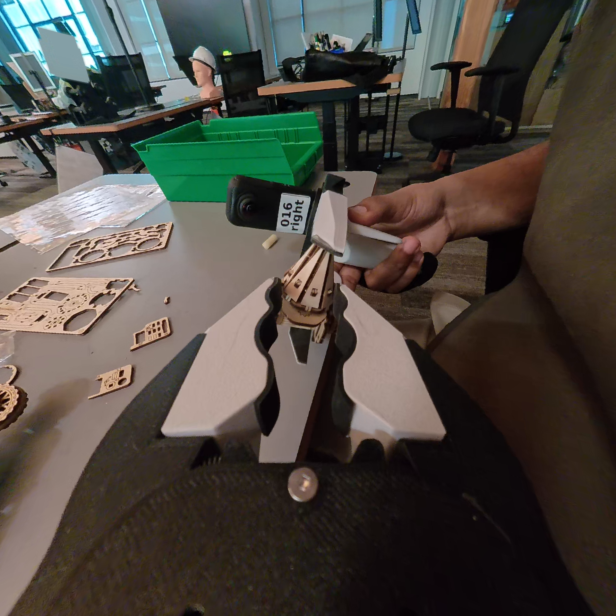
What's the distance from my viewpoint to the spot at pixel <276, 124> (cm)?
55.0 centimetres
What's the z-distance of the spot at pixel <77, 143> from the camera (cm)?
261.3 centimetres
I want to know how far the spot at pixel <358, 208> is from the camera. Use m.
0.198 metres
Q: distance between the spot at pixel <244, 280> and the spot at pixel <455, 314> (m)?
0.256 metres
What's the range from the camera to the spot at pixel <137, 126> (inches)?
81.1 inches
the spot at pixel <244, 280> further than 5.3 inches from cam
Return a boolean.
true
